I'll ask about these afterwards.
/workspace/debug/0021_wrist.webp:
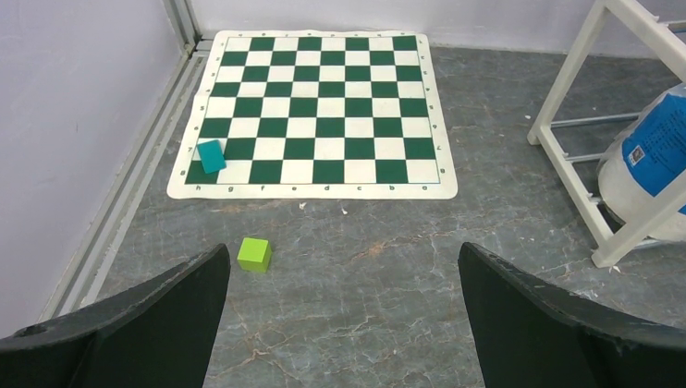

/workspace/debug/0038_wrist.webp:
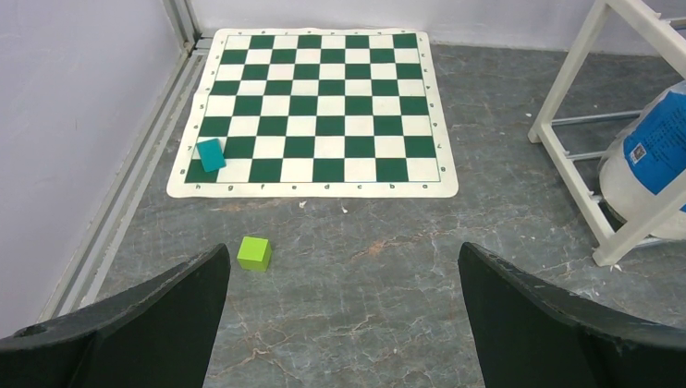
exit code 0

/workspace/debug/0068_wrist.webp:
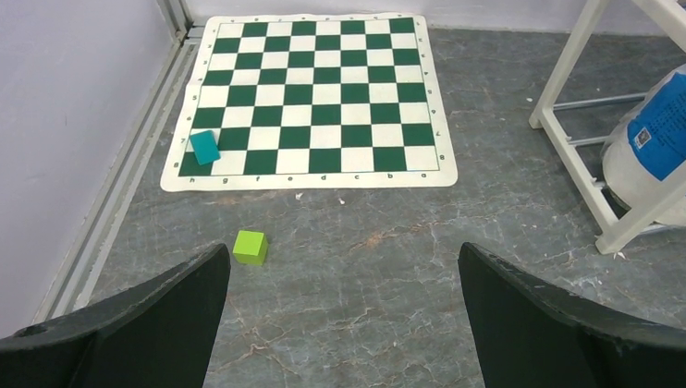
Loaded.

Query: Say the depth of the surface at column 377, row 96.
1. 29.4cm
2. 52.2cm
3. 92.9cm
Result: 2.
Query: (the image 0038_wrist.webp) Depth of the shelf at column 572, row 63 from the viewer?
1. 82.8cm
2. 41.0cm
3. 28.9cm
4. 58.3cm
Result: 2.
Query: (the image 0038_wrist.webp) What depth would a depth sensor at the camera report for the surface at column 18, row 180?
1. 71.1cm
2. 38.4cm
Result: 2.
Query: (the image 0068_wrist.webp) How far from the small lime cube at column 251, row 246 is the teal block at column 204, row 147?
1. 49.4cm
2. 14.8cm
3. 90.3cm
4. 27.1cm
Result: 2.
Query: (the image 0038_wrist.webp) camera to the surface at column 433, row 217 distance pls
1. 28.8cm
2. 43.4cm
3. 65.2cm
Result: 2.
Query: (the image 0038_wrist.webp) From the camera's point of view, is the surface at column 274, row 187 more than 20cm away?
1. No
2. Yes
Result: 2.
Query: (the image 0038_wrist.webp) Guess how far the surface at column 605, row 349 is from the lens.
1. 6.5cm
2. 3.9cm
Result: 1.
